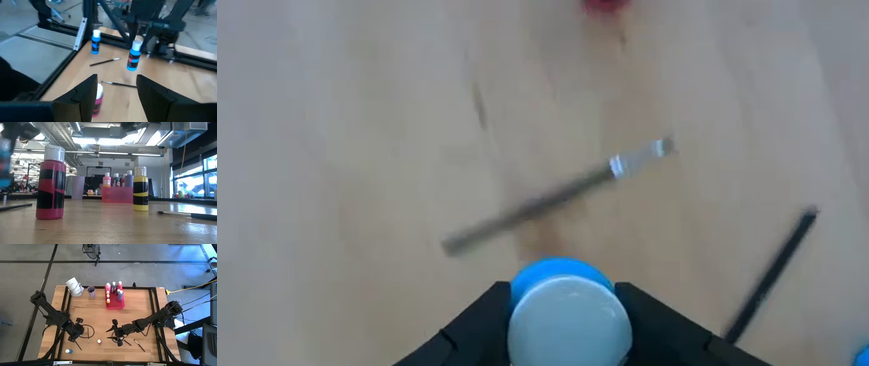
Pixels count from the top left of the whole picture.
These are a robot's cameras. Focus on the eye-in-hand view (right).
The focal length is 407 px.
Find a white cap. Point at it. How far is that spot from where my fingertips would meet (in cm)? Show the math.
Where the fingertips would meet: at (560, 300), depth ≈ 11.0 cm
White cap: at (522, 329), depth ≈ 8.5 cm
Ahead = object depth - fingertip depth = 8.5 - 11.0 = -2.5 cm
Right of the fingertips ≈ -1.0 cm
Down from the fingertips ≈ 0.2 cm
Total distance = sqrt(ahead^2 + right^2 + down^2) = sqrt((-2.5)^2 + (-1.0)^2 + 0.2^2) = 2.7 cm
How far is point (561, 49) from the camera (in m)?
0.230
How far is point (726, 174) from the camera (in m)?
0.222
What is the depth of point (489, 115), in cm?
23.4
